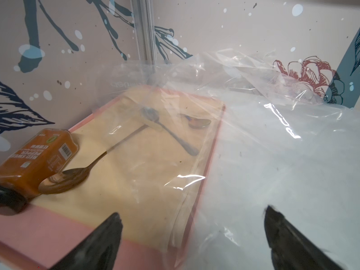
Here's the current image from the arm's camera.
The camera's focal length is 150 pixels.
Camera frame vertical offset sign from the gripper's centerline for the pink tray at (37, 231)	down
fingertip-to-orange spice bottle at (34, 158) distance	231 mm
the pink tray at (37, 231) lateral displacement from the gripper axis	173 mm to the left
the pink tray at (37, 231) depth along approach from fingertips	41 mm
